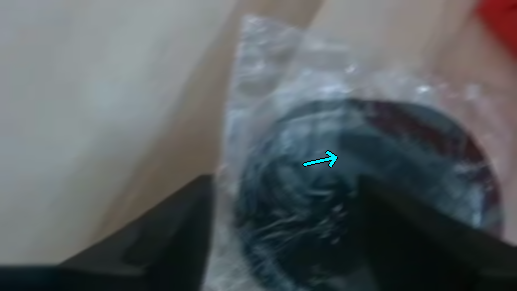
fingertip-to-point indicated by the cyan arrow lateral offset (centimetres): 1.6 to the right
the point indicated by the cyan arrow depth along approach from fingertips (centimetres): 1.7
